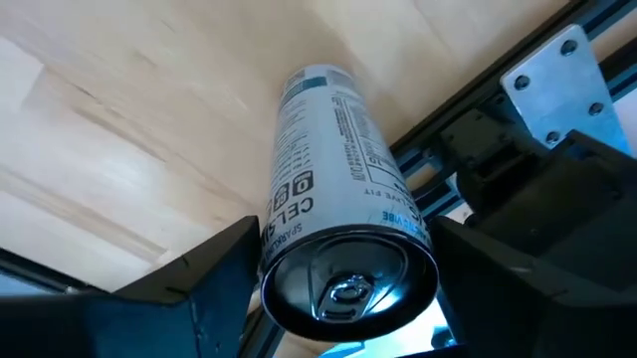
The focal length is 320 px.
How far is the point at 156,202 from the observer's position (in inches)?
10.40

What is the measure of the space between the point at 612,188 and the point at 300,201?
0.356 ft

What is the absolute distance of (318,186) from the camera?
0.103m

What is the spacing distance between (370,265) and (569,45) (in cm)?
19.9

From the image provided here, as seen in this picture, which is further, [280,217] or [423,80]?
[423,80]

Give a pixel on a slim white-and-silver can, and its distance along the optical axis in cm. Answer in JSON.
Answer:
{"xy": [332, 170], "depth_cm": 10.8}

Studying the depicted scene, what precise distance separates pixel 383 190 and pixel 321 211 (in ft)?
0.072

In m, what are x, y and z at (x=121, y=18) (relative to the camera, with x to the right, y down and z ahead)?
(-0.115, -0.096, 0.190)

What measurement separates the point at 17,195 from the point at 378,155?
29.2 centimetres

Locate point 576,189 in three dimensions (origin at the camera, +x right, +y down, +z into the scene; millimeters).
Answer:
(98, 3, 120)

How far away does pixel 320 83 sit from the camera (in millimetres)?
176

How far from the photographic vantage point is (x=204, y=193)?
263mm

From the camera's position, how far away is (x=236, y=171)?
253 millimetres

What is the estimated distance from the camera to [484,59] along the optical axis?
21.5cm

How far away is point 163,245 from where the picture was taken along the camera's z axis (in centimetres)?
29.1

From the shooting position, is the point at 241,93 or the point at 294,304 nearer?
the point at 294,304

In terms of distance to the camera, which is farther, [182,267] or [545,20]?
[545,20]

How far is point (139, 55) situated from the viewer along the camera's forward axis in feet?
0.661
